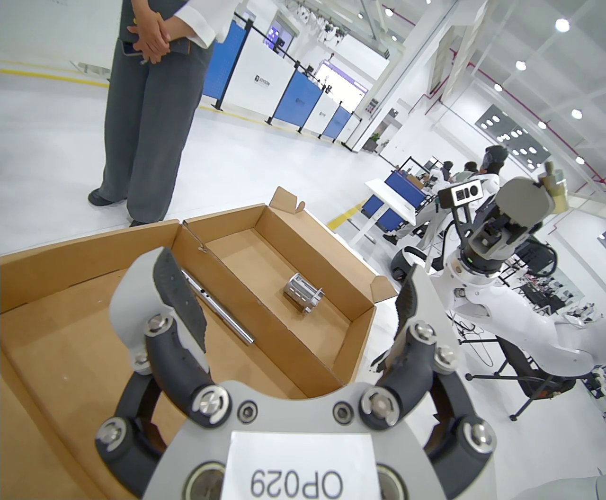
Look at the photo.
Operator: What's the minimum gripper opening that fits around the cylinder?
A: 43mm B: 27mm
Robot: A
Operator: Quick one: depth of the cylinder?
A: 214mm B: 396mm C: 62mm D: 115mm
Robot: B
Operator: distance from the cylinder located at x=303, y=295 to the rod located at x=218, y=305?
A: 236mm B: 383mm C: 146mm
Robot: C
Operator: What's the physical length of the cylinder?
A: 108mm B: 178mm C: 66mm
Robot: C
